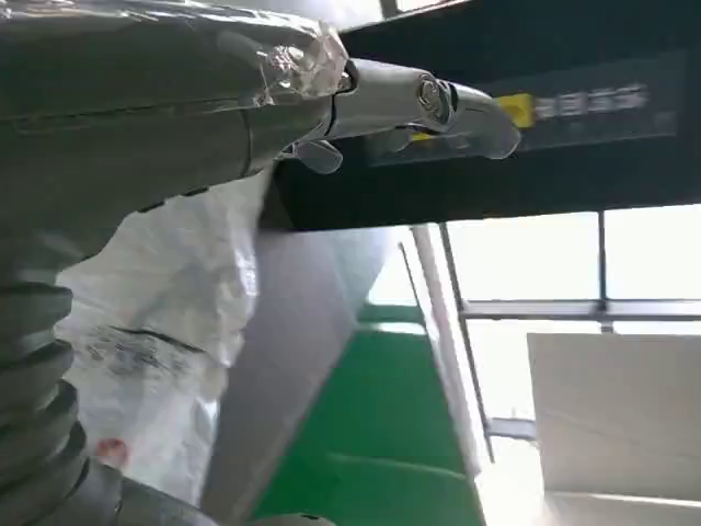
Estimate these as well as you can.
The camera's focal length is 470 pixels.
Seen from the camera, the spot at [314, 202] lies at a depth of 40 cm.
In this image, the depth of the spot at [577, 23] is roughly 26 cm.
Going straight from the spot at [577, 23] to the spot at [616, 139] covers 7 cm.
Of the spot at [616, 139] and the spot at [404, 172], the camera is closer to the spot at [616, 139].
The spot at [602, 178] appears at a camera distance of 28 cm.
